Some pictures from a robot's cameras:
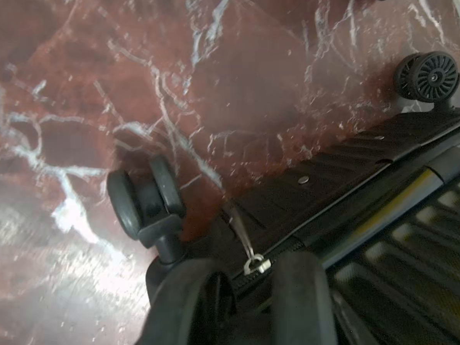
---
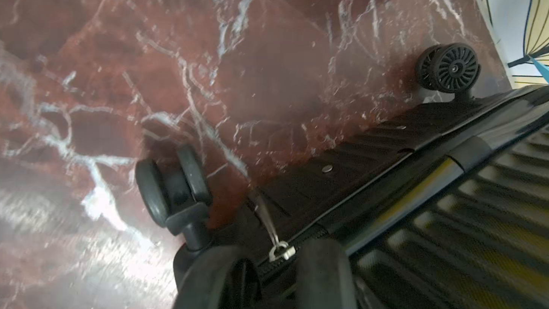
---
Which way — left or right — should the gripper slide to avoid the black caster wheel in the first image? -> left
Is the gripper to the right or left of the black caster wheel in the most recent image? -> left
